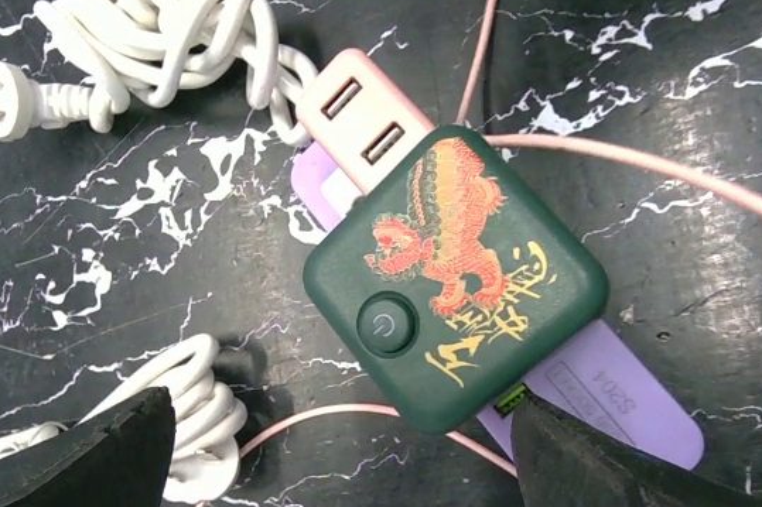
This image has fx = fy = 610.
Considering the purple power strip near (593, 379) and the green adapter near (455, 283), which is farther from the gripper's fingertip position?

the purple power strip

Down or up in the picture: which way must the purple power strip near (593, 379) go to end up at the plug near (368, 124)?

up

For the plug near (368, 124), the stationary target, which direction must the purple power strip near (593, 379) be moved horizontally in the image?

left

